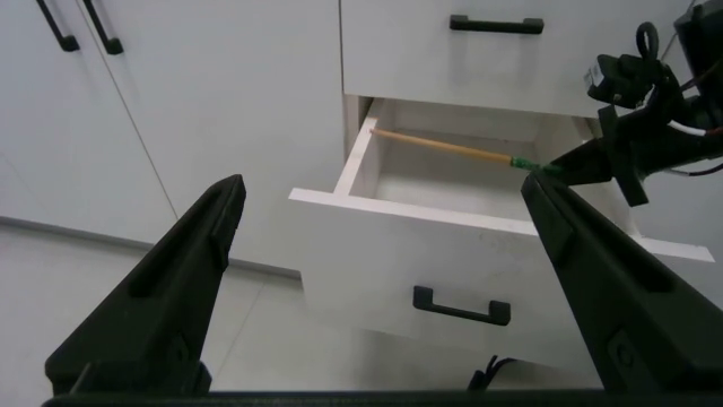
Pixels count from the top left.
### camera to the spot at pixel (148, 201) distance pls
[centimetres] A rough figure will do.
77 cm

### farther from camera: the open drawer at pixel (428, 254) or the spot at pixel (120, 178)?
the spot at pixel (120, 178)

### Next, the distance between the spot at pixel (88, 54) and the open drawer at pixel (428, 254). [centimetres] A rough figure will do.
60 cm

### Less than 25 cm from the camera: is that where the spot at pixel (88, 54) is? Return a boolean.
false

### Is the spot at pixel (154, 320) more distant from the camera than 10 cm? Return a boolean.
false

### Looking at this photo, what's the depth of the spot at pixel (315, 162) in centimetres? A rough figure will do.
61 cm

